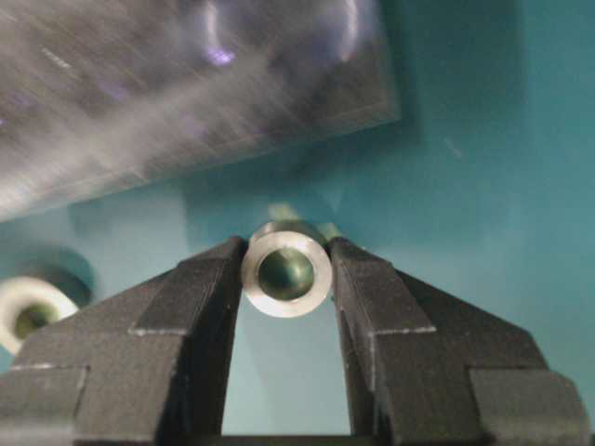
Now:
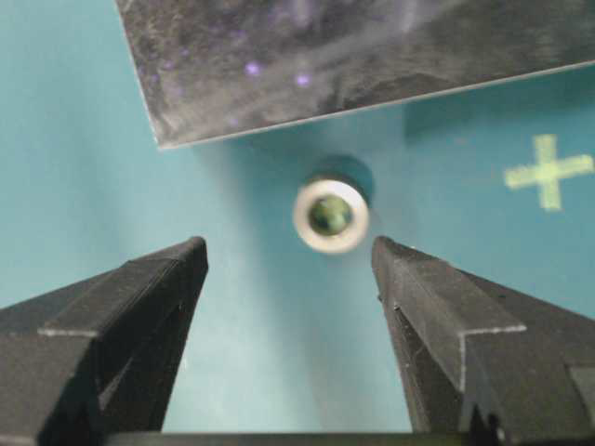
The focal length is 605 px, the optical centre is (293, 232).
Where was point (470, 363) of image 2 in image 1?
on the gripper
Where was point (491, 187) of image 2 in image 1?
hidden
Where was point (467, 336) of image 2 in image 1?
on the gripper
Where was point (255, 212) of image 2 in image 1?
out of view
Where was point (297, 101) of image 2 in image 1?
out of view
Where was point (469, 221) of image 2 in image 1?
hidden
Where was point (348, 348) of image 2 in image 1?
out of view
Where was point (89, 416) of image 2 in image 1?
on the gripper
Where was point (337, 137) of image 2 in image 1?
[40, 222]
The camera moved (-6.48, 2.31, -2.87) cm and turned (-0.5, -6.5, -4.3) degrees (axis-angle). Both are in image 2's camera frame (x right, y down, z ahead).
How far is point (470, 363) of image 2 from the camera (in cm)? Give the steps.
In image 1: it moves with the camera, so can't triangulate
Estimated depth ≈ 8.9 cm
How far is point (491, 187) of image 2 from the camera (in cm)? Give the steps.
In image 1: hidden, so can't triangulate
Estimated depth ≈ 20.4 cm
